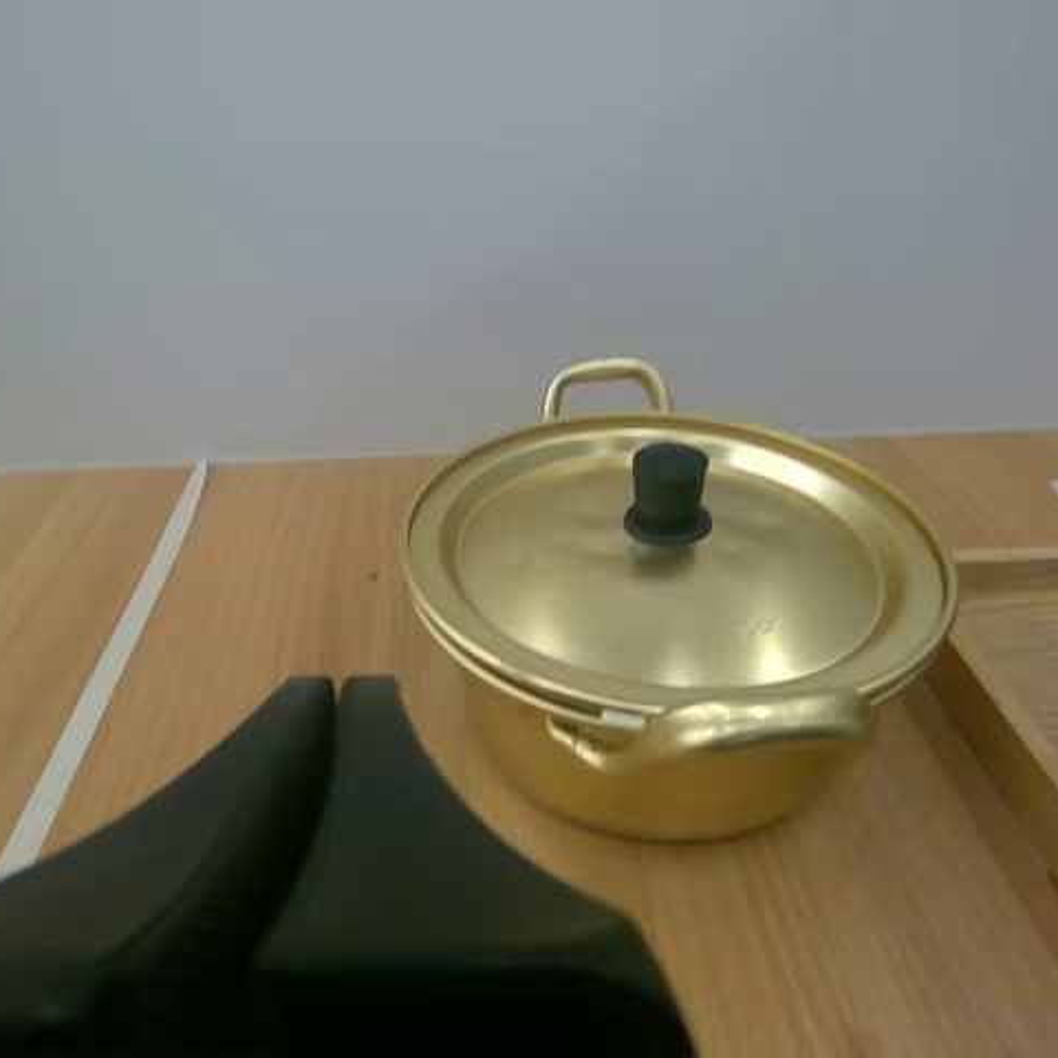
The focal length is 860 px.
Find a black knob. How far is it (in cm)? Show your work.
Pixel: (666, 516)
Edge pixels: (667, 444), (667, 545)
Apparent span = 545 - 444 = 101 px
Real span ≈ 3.2 cm
Distance from the camera = focal length * real span / apparent span = 860 * 3.2 / 101 = 27.2 cm
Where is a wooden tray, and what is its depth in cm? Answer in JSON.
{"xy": [1034, 671], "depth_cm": 30.6}
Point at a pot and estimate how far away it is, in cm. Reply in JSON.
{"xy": [682, 607], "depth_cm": 24.5}
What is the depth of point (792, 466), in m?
0.314
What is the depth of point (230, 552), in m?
0.416
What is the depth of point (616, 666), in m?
0.231
